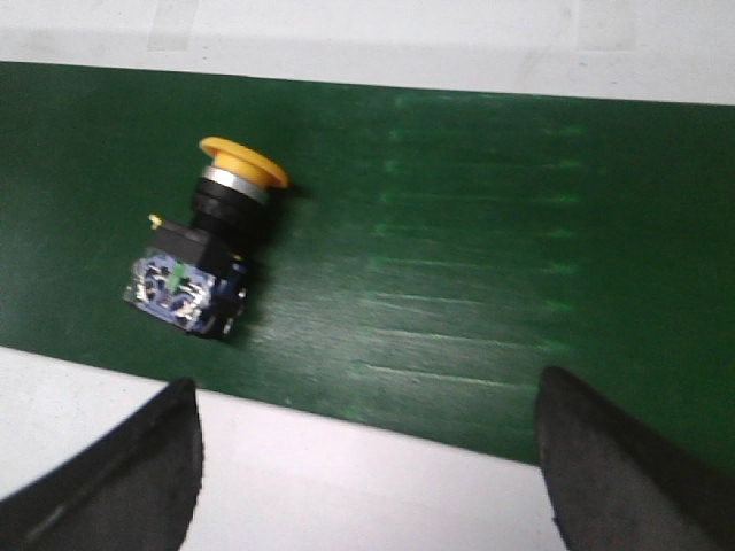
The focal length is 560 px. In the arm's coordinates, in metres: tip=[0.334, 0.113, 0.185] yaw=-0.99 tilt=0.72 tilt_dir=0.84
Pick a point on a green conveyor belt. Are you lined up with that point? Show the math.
Green conveyor belt: at (465, 241)
Going straight down, the gripper lands at: (441, 436)
Gap right in the picture: about 0.016 m
Gap up in the picture: about 0.076 m
Picture right, in the arm's axes = (cos(yaw), sin(yaw)) = (cos(-0.99), sin(-0.99)) = (0.549, -0.836)
Picture up, in the arm's axes = (-sin(yaw), cos(yaw)) = (0.836, 0.549)
Move = gap right * picture right + gap up * picture up = 0.016 * (0.549, -0.836) + 0.076 * (0.836, 0.549) = (0.072, 0.028) m
New position = tip + move = (0.334, 0.113) + (0.072, 0.028) = (0.406, 0.141) m
Distance to move = sqrt(0.072^2 + 0.028^2) = 0.077 m
Lined up (within 0.02 m)? 0.077 >= 0.02, so no
